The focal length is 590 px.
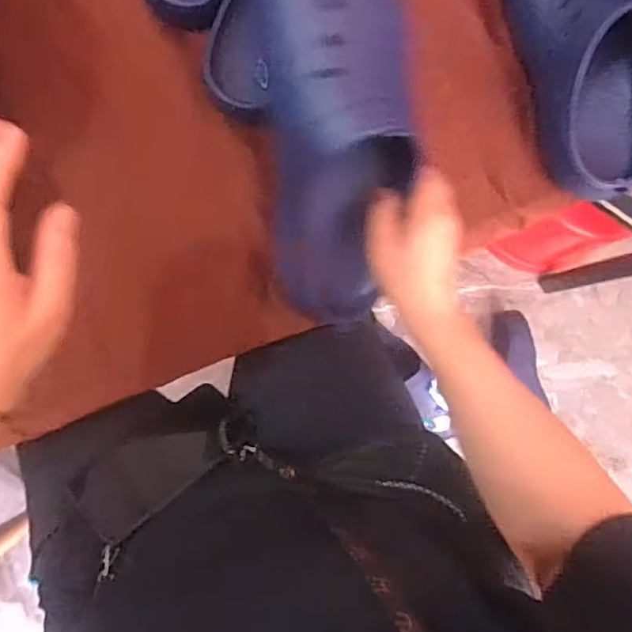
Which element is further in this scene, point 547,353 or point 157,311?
point 547,353

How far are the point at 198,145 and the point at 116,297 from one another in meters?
0.162

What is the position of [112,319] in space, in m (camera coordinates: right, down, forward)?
(-0.187, 0.002, 0.544)

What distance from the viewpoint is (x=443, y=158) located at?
590 mm

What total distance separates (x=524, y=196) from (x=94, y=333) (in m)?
0.435

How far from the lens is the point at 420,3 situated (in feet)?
1.888

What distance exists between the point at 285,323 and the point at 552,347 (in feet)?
2.810

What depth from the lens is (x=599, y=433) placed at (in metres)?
1.244

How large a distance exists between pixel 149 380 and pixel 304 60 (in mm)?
317

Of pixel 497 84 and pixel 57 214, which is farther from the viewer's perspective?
pixel 497 84

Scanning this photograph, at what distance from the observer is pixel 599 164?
573 mm

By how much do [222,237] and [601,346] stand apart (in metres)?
1.004

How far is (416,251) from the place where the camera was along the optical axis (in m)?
0.441

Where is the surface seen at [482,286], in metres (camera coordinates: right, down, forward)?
(0.342, -0.062, 1.222)

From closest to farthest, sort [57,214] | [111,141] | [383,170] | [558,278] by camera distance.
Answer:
[57,214] → [383,170] → [111,141] → [558,278]

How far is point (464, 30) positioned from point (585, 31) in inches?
4.60

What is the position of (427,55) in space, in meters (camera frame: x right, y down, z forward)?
(0.111, -0.260, 0.581)

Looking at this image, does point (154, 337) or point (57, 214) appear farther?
point (154, 337)

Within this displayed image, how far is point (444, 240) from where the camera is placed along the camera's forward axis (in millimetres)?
440

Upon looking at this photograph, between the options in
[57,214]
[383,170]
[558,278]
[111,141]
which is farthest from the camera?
[558,278]

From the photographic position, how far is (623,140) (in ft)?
1.830

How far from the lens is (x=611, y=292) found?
1.235 meters

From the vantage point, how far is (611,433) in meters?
1.242
